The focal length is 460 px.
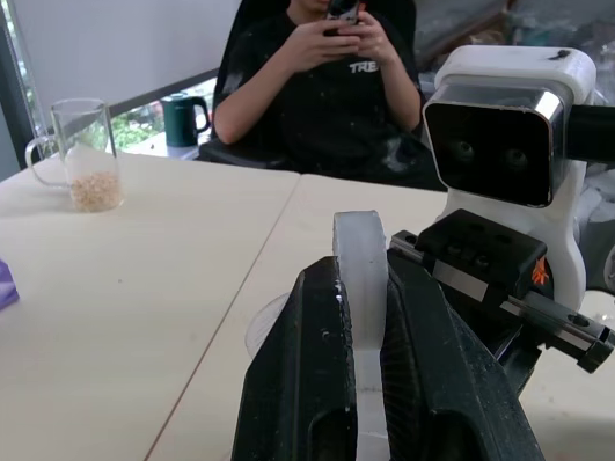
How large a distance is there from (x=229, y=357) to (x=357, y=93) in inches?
29.78

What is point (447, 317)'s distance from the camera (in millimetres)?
72

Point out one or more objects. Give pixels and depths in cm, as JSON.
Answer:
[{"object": "seated person", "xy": [324, 86], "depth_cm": 97.2}]

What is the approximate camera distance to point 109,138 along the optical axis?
0.53m

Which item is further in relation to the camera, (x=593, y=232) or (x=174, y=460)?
(x=174, y=460)

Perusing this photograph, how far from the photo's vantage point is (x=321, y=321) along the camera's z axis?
0.241 ft

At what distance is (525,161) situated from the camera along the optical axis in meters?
0.13

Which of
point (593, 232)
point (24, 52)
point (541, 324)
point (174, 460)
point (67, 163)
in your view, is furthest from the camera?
point (24, 52)

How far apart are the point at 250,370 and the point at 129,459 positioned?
27.1 cm

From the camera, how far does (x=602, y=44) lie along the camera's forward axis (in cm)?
128.9

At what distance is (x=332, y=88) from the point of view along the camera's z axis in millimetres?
973

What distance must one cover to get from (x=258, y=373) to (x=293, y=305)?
0.053 ft

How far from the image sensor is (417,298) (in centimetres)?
7.8

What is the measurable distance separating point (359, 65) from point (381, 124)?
13.2cm

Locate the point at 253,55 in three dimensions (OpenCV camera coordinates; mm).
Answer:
(-117, -379, 987)

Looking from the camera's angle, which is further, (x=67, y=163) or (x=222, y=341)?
(x=67, y=163)

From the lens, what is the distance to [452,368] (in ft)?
0.21

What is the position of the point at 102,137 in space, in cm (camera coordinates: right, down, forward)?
(-23.5, -10.7, 52.4)
